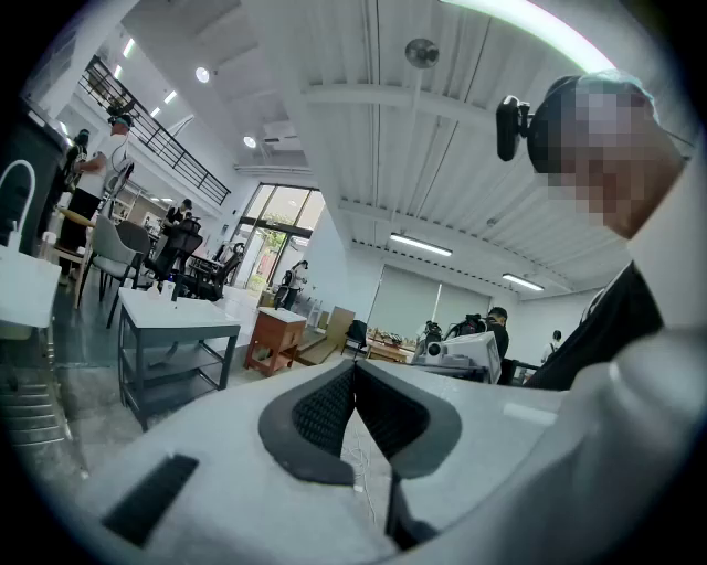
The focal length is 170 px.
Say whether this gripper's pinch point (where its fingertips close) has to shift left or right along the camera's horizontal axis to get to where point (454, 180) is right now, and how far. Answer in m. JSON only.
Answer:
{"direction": "right", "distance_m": 1.223}

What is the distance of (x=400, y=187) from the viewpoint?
7.118 feet

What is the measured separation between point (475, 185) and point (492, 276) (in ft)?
11.017

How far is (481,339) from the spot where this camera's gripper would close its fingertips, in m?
0.158

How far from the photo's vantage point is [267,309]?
1.885m

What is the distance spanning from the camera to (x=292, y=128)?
3951 millimetres

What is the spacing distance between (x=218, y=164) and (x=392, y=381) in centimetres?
857.9

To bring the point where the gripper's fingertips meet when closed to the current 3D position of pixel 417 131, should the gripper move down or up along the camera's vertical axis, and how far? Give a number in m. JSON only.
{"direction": "up", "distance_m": 1.517}

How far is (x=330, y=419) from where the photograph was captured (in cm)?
7.4

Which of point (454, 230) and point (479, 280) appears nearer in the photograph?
point (454, 230)

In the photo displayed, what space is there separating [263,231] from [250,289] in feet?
7.376

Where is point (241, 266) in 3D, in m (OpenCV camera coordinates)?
(-4.192, -0.399, 5.557)

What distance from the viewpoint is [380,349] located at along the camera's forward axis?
377.0 cm

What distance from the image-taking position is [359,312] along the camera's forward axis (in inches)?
175.27

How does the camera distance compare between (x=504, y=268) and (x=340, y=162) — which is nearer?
(x=340, y=162)

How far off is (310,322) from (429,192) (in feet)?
12.779

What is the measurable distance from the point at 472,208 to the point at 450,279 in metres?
2.873

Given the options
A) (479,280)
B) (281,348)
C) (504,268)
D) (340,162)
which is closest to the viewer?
(281,348)

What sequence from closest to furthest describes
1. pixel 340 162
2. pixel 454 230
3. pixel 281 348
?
1. pixel 281 348
2. pixel 340 162
3. pixel 454 230

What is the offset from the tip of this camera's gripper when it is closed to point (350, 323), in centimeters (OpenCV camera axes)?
(-8.1, 118.1, 418.1)

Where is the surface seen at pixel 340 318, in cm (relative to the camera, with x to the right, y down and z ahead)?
(-34.2, 111.3, 440.2)

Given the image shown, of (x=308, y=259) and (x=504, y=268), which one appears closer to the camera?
(x=504, y=268)

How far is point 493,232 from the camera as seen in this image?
221.9cm

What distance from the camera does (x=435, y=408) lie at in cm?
5.7

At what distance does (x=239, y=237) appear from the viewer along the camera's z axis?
18.677 feet

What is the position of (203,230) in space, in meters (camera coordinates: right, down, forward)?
(-6.192, -1.954, 5.399)

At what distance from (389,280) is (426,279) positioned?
43.26 inches
